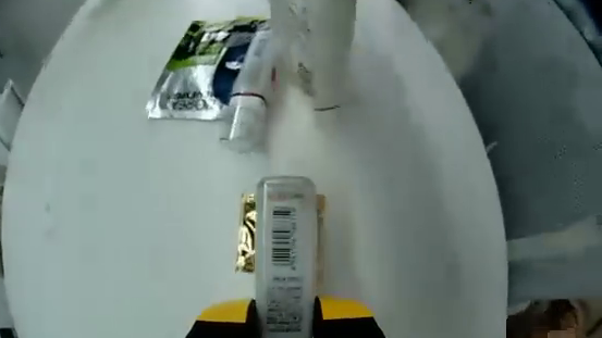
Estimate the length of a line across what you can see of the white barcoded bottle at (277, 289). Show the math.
Real size ≈ 2.7 cm
Edge pixels: (256, 289), (315, 289)
Size in the image = 315 − 256 = 59 px
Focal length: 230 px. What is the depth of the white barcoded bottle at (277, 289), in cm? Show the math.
Depth = focal length × real size ÷ size in the image = 230 × 2.7 ÷ 59 = 10.5 cm
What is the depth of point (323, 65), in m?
0.102
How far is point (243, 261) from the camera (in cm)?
17.4
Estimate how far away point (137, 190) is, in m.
0.203
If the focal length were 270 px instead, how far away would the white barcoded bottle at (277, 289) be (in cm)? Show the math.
Depth = focal length × real size ÷ size in the image = 270 × 2.7 ÷ 59 = 12.4 cm
